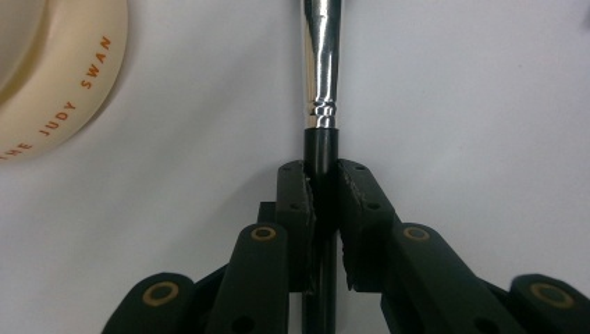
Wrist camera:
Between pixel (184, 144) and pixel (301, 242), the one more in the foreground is pixel (301, 242).
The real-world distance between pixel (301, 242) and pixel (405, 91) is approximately 7.2 centimetres.
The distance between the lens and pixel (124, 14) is 10.6 centimetres.
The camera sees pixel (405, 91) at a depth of 11.1 centimetres.
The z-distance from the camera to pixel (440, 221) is 11.0 centimetres.
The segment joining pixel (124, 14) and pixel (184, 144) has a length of 5.0 centimetres.
